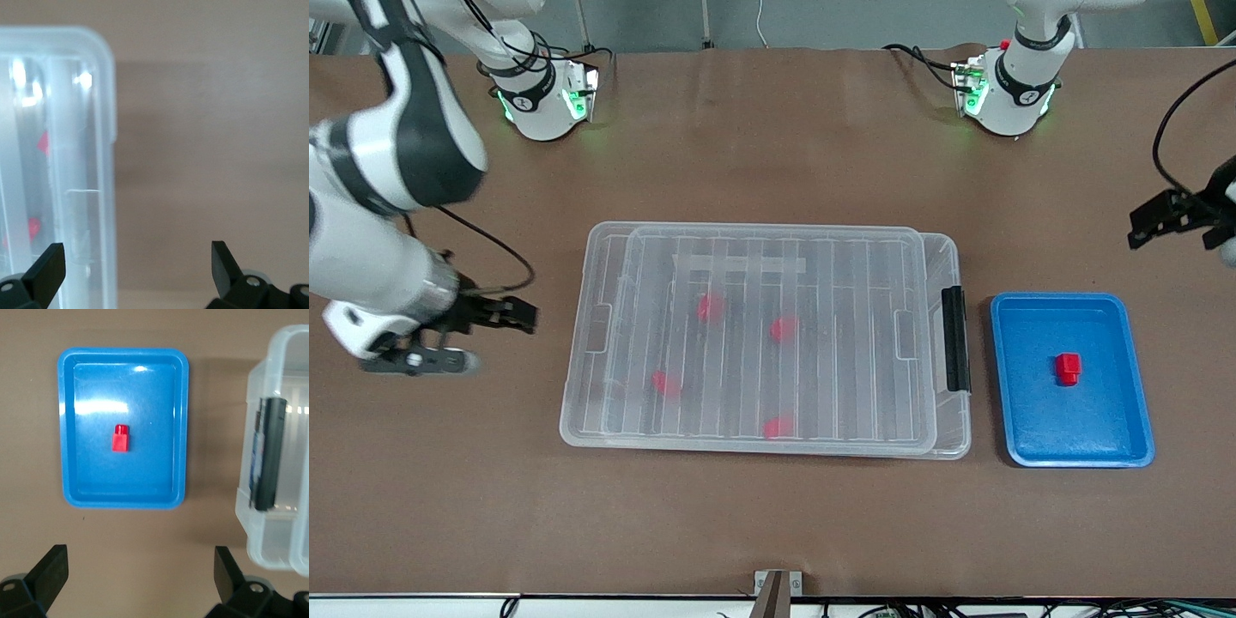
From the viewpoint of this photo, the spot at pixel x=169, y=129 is 420 millimetres away.
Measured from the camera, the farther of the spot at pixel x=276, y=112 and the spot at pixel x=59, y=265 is the spot at pixel x=276, y=112.
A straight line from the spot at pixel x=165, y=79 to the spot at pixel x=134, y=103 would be 65 millimetres long.
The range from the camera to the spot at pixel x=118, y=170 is 438 millimetres.
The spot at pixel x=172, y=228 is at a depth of 454 millimetres.
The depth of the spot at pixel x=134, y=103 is 414 millimetres.
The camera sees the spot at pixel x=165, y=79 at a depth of 405 millimetres.
